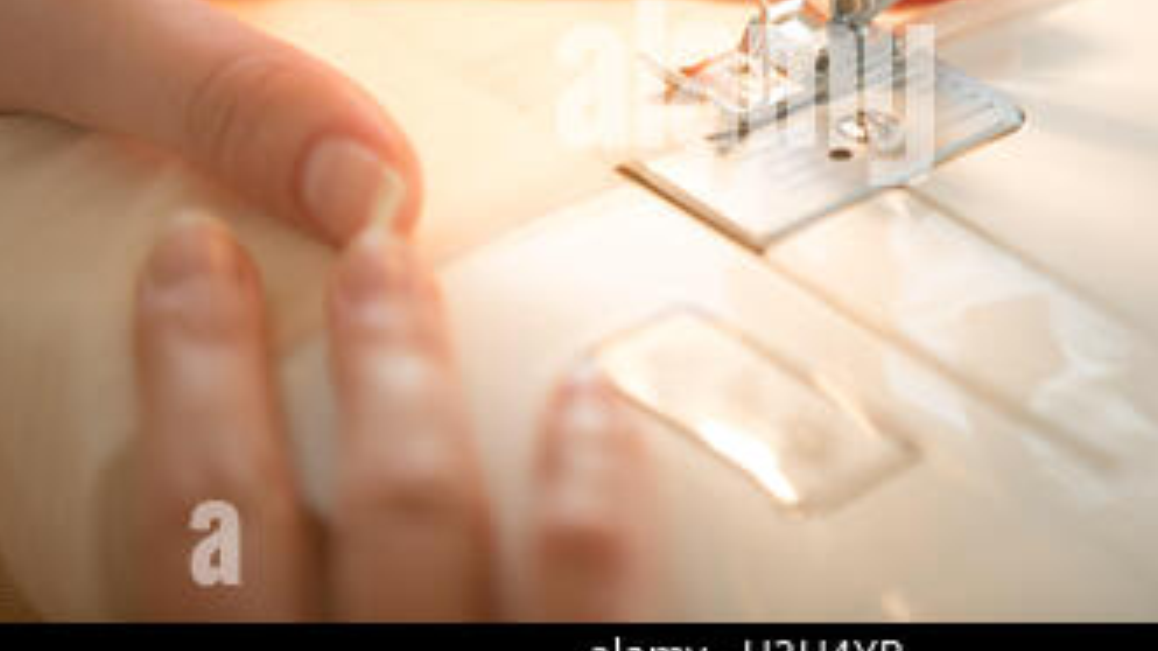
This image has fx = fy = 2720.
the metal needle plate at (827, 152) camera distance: 33.3 centimetres
